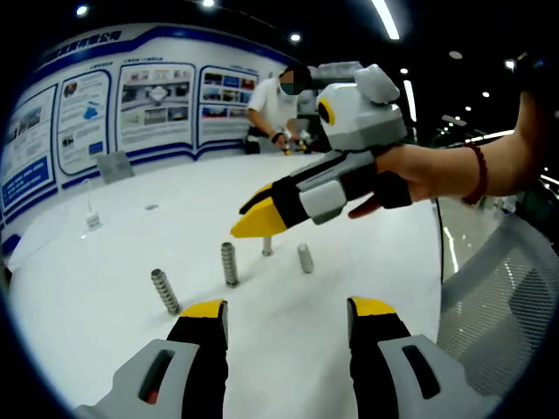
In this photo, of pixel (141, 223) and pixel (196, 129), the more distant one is pixel (196, 129).
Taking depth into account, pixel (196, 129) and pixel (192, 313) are 2381 mm apart.
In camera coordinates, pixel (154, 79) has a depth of 1235 mm.
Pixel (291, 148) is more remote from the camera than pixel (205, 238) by 1221 mm.
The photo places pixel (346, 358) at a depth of 123 mm.
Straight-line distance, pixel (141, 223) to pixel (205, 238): 179 mm.
